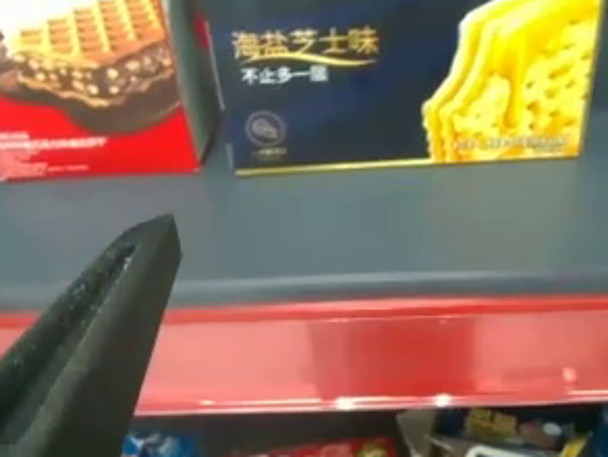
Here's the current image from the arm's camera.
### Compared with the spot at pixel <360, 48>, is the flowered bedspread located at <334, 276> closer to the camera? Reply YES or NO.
I don't see a flowered bedspread.

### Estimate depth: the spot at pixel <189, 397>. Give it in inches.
9.4 in

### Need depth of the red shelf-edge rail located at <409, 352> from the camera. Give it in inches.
8.9 in

